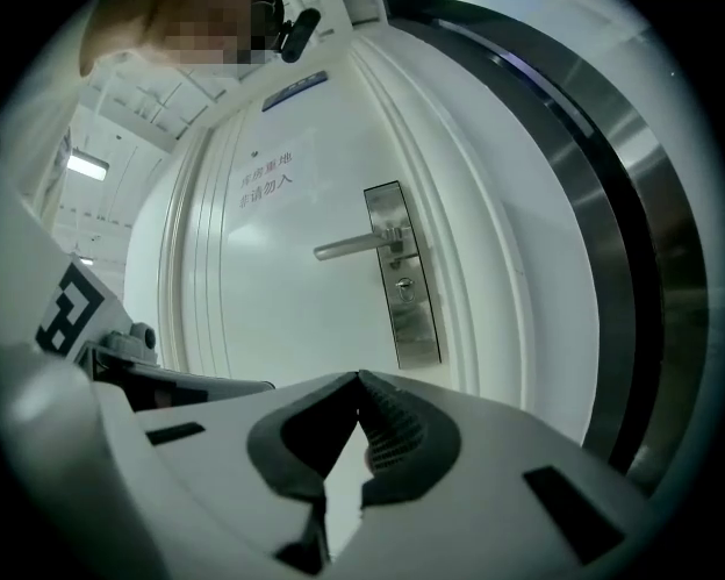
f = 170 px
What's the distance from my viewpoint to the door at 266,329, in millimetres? 341 millimetres
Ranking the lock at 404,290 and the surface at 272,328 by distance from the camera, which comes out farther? the surface at 272,328
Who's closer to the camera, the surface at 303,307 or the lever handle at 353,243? the lever handle at 353,243
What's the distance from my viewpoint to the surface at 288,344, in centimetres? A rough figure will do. 32 centimetres
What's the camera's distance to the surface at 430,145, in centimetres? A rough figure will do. 24 centimetres
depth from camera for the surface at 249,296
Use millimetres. 361 millimetres
